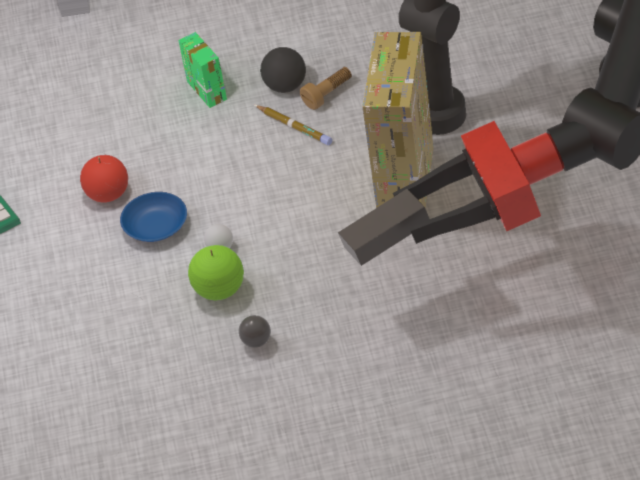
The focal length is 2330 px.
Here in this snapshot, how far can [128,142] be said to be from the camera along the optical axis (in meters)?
3.374

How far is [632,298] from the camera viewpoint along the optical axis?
3.062 m

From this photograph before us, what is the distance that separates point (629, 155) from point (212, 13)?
2.671 ft

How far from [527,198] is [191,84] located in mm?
675

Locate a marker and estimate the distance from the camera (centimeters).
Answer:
[295,125], 334.3 centimeters

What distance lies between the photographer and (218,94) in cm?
339.5

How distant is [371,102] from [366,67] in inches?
15.00

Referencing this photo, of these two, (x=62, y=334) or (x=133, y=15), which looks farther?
(x=133, y=15)

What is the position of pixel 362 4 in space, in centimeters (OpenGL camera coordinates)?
(6.4, 35.6, -352.3)

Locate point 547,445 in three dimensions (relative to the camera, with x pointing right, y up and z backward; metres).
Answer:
(0.284, -0.256, -2.912)

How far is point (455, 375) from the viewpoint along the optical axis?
3006 millimetres

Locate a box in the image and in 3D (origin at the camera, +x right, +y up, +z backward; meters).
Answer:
[383,227], at (0.082, 0.016, -3.002)

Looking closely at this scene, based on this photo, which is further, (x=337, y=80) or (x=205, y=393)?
(x=337, y=80)

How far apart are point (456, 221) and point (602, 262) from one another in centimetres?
24.4

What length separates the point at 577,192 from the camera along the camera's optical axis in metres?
3.204

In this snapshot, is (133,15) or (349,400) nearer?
(349,400)

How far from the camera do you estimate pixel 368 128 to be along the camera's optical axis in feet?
10.095

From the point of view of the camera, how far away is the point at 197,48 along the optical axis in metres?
3.368

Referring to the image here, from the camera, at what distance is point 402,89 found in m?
3.062
